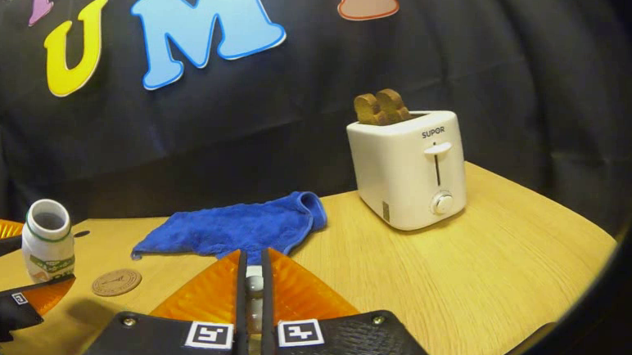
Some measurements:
[request] How far does the spot at pixel (x=260, y=25) lie from the point of view of this shot?
[reply] 0.479 m.
[request] How far does the spot at pixel (x=249, y=144) lie from the point of view of this shot?
[reply] 0.558 m.
[request] How far does the spot at pixel (x=429, y=210) lie from the point of view of this shot?
[reply] 0.334 m.
[request] How far does the spot at pixel (x=173, y=213) lie from the point of view of this shot?
[reply] 0.613 m.
[request] How far does the spot at pixel (x=353, y=132) lie from the point of view of this shot?
[reply] 0.465 m.
[request] How far does the spot at pixel (x=307, y=69) lie from the point of view of this shot?
[reply] 0.518 m.
[request] Give the depth of the spot at pixel (x=151, y=199) relative to the camera.
[reply] 0.594 m.
